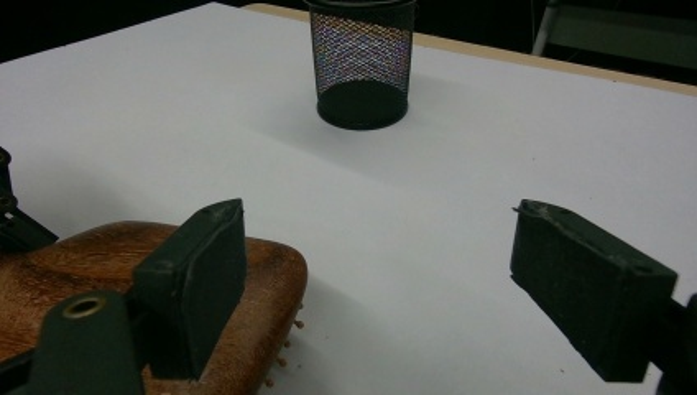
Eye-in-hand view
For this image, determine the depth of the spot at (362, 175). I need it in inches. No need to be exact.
10in from the camera.
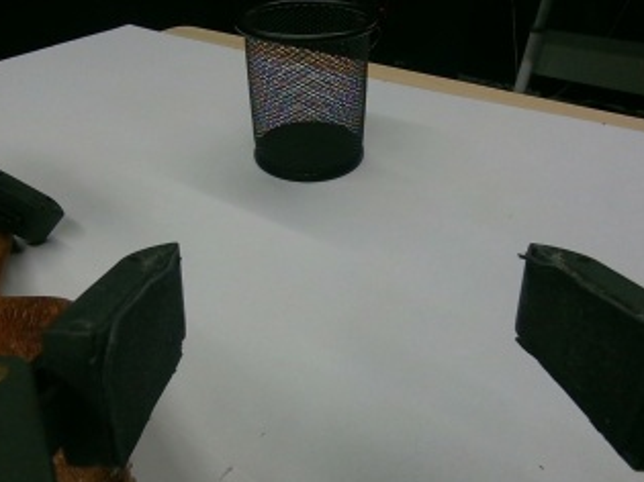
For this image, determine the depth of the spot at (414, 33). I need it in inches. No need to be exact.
77in from the camera.
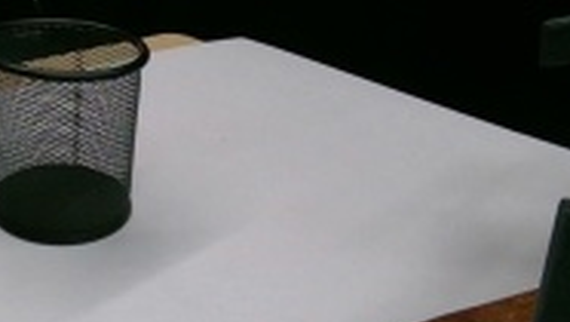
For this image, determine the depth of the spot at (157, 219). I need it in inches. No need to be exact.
15in from the camera.
